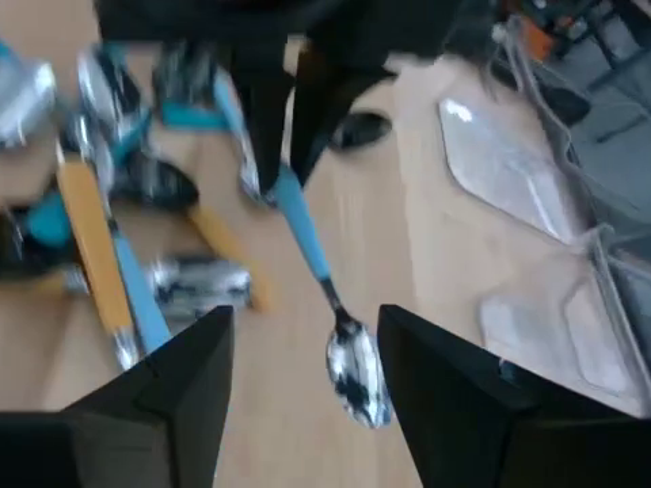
In the gripper's forward direction, the gap from the tips to the light-blue handle @ [289, 191] measures 5.1in.
